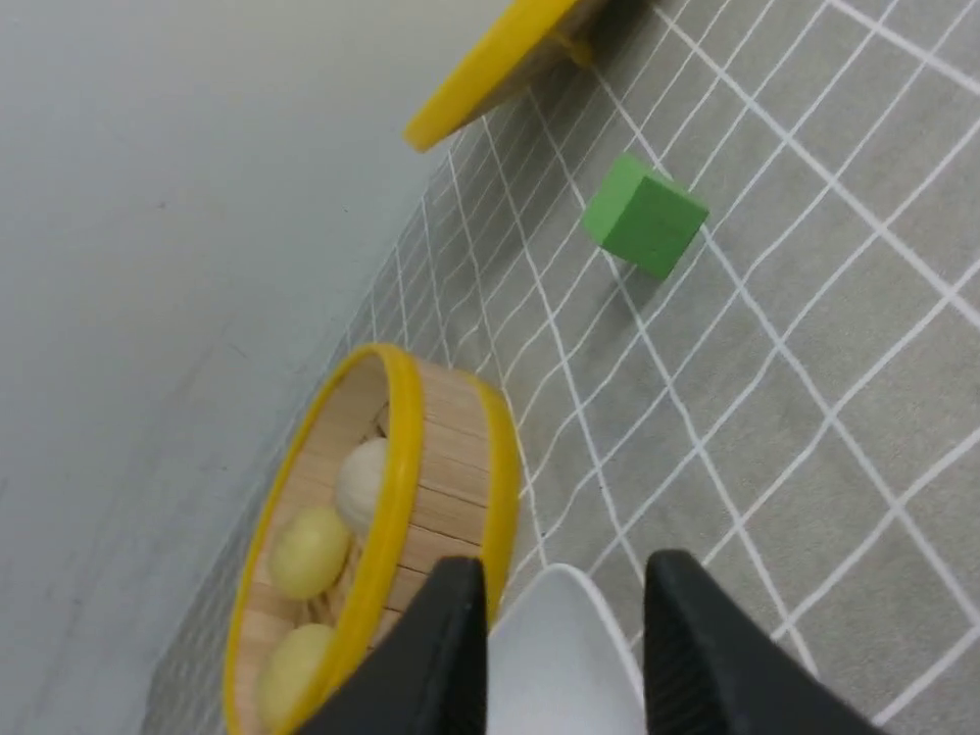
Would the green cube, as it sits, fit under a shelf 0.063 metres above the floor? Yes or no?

Yes

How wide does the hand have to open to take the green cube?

0.046 metres

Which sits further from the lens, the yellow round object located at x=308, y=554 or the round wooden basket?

The yellow round object

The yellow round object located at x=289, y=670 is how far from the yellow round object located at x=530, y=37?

0.350 metres

